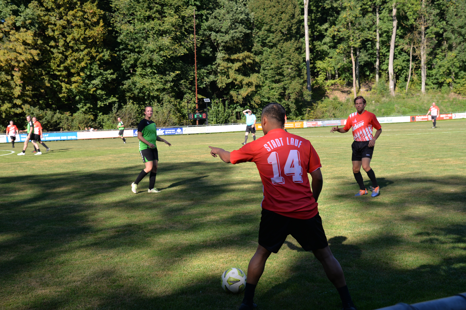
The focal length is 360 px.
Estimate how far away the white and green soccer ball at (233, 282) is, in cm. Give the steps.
Edge pixels: (233, 267), (233, 294)
Physical size ≈ 29.1 cm
Apparent size = 294 − 267 = 27 px
Depth = focal length × physical size ÷ apparent size = 360 × 29.1 ÷ 27 = 388.0 cm
